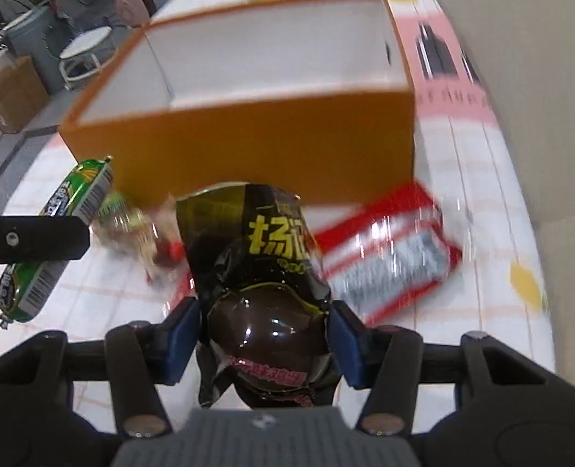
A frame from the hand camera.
point (337, 81) camera depth - 18.6 in
point (297, 99) z-depth - 10.8 in
point (562, 156) distance to camera - 14.0 in
sensor-to-point (374, 126) distance - 11.3 in
depth at point (386, 50) - 16.6 in
point (410, 182) distance from lens - 12.4 in
